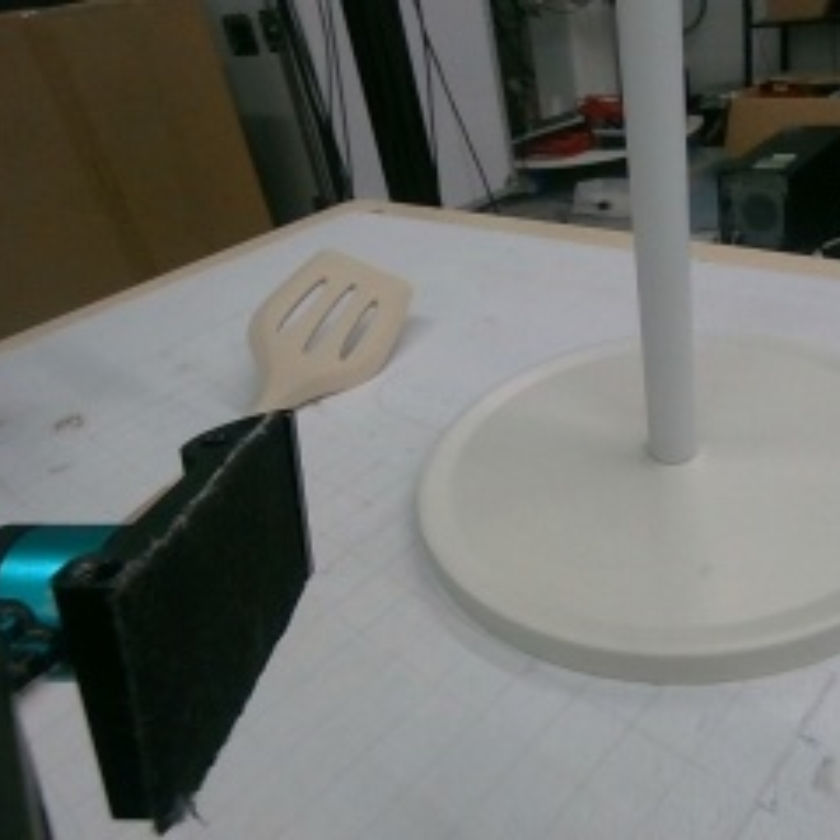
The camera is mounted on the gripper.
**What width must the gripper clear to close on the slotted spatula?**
About 86 millimeters

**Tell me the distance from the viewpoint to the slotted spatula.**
About 423 millimeters

